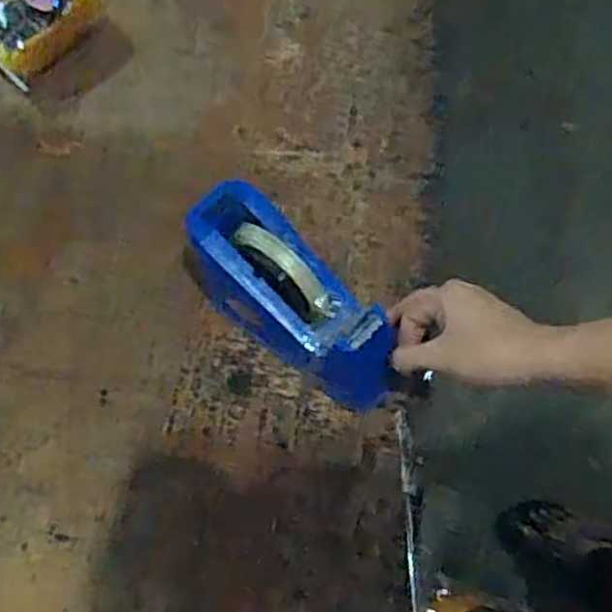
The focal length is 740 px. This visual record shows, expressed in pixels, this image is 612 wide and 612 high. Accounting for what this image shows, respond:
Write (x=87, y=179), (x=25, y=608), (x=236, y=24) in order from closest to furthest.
(x=25, y=608), (x=87, y=179), (x=236, y=24)

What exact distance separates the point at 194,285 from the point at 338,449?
0.208m

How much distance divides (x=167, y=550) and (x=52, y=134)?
1.455 feet

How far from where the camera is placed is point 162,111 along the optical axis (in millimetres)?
795

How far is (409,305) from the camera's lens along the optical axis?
1.954 feet

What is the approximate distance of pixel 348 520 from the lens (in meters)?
0.580

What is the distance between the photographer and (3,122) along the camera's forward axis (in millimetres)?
803

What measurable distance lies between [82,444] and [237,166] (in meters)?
0.305

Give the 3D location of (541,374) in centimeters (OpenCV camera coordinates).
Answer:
(16.1, 4.7, 49.9)

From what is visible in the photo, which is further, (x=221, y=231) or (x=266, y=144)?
(x=266, y=144)

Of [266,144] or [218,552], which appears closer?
[218,552]

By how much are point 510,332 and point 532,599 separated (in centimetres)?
20.9

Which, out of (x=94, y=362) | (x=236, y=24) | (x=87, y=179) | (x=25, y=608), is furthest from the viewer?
(x=236, y=24)

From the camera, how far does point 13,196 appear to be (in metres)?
0.764

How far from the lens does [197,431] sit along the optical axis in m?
0.633

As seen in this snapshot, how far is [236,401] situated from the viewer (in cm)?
64.7

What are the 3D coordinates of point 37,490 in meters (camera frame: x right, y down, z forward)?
(-0.224, 0.156, 0.619)

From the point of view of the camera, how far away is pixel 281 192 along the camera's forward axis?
0.737 metres

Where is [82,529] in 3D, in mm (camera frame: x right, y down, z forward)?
(-183, 185, 603)

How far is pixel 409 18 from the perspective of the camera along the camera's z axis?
32.60 inches

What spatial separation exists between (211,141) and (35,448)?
1.121 ft

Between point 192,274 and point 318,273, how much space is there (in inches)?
5.84

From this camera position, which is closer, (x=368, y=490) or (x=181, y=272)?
(x=368, y=490)
